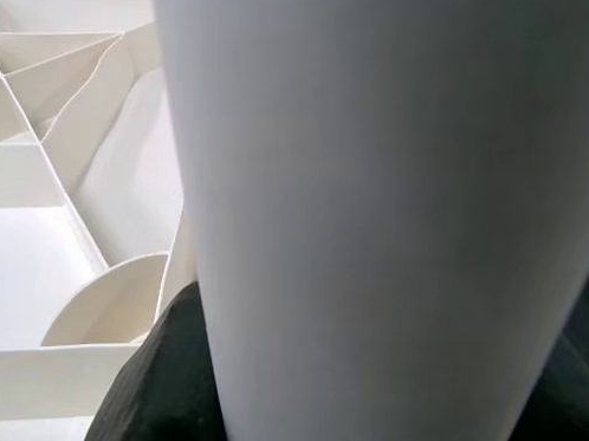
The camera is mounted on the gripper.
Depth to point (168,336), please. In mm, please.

Depth: 64 millimetres.

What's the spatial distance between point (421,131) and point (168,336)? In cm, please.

Close to 4.2 centimetres.

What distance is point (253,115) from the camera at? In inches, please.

Roughly 1.9 inches from the viewpoint.

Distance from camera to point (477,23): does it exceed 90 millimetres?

Nope

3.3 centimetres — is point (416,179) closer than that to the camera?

Nope

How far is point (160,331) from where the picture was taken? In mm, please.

Around 65 millimetres.

